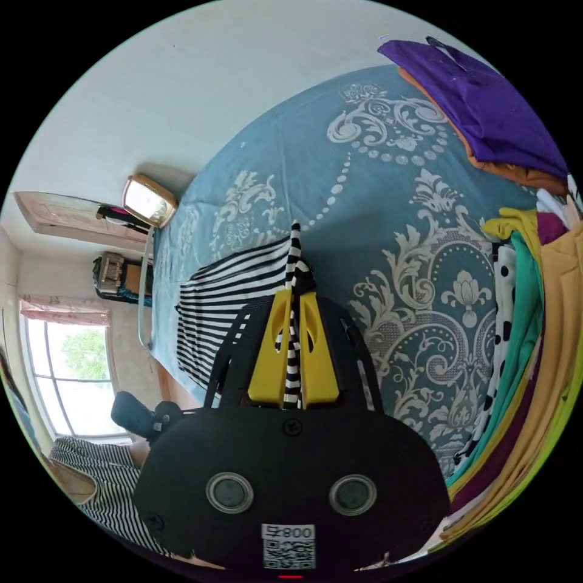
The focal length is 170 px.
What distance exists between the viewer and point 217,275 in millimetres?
434

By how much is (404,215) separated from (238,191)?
42.8 centimetres

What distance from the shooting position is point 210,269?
0.456m

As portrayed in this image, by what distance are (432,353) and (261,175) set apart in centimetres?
49.5

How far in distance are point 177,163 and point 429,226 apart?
106.7 centimetres

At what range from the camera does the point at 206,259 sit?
0.495m

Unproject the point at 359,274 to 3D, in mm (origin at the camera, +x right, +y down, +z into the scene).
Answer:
(89, -28, 220)

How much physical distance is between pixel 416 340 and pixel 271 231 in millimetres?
313

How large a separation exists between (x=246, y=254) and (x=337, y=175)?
0.801 feet

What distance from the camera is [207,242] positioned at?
503 millimetres

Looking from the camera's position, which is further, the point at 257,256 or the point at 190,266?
the point at 190,266

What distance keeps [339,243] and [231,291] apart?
0.269 m

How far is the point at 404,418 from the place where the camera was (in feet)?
0.515

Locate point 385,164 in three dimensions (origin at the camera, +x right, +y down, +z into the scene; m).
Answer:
(0.144, -0.204, 0.197)

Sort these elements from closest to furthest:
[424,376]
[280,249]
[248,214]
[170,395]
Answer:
[424,376], [280,249], [248,214], [170,395]

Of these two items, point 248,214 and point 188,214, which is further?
point 188,214

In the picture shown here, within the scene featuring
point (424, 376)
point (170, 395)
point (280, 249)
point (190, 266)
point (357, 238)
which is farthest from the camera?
point (170, 395)

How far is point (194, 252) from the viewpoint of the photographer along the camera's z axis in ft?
1.859

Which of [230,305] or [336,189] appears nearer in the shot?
[336,189]

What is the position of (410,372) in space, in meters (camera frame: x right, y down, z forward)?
(0.145, 0.095, 0.168)

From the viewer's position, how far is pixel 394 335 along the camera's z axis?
7.36 inches

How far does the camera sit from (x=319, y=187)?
10.60 inches

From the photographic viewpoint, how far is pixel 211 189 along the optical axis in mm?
538
